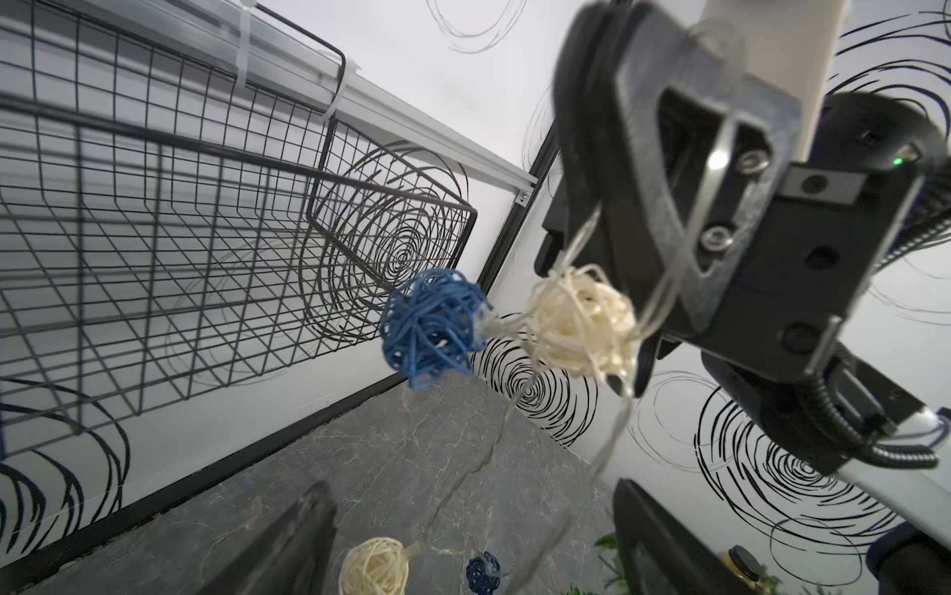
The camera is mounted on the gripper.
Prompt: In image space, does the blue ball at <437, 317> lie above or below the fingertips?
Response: above

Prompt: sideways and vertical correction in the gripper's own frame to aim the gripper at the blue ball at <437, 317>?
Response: 0.009 m to the left; 0.047 m up

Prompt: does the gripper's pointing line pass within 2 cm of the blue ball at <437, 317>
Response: no

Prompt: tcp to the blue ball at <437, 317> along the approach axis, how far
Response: 0.011 m

